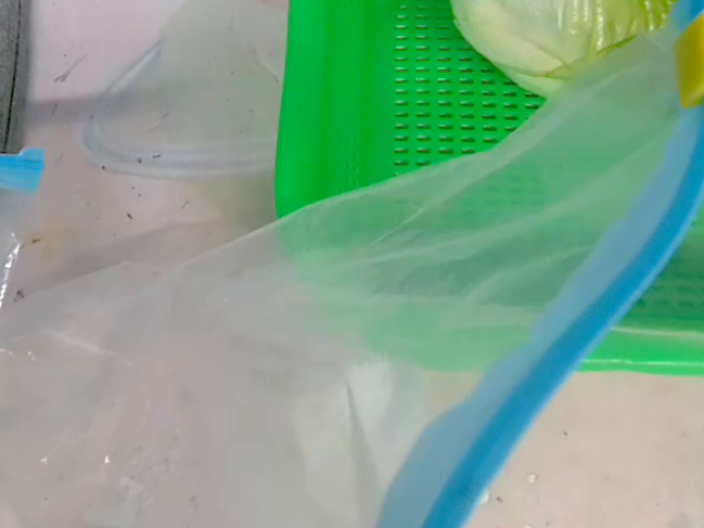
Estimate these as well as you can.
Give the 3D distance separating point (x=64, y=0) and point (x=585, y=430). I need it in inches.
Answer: They're about 13.6 in apart.
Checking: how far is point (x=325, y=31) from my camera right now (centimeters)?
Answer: 29.6 cm, roughly.
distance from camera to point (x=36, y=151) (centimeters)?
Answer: It's roughly 37.0 cm from the lens.
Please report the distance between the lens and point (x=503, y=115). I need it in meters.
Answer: Around 0.375 m.
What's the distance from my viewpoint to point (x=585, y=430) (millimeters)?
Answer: Depth: 342 mm.
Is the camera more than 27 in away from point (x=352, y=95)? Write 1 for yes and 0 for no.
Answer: 0
